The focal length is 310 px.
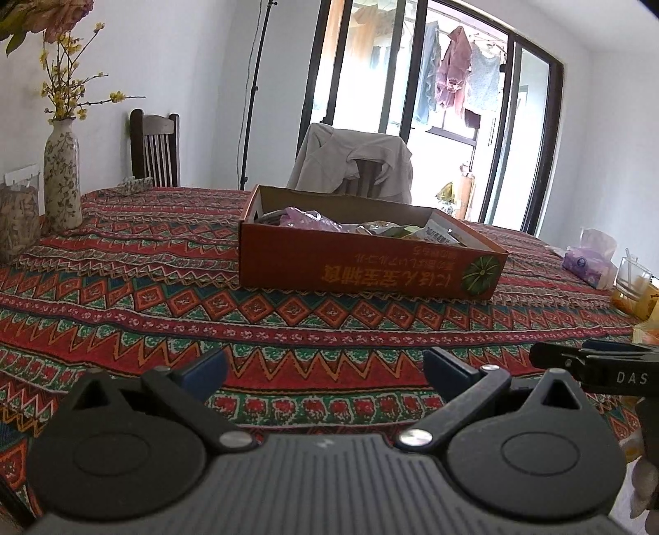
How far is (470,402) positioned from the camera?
0.239 ft

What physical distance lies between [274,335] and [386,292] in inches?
5.92

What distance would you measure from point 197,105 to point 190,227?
4.306 feet

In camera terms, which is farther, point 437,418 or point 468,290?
point 468,290

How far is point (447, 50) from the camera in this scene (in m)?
2.31

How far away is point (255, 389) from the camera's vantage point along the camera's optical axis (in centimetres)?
19.6

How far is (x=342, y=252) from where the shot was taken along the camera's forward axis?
316mm

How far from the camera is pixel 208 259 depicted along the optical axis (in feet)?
1.22

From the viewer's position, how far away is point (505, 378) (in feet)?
0.28

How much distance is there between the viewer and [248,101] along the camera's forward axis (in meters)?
1.59

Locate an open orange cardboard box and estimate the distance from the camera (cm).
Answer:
[363,268], 32.8 cm

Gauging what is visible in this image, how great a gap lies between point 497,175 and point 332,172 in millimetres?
1839

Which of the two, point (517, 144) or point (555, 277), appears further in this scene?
point (517, 144)

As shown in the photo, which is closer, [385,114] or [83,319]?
[83,319]

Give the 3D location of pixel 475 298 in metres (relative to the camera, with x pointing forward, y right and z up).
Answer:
(0.375, 0.195, -0.031)

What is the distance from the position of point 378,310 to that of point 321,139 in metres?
1.15

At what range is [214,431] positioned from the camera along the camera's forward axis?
60mm

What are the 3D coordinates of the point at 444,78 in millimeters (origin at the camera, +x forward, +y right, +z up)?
(2456, 1158, 1954)
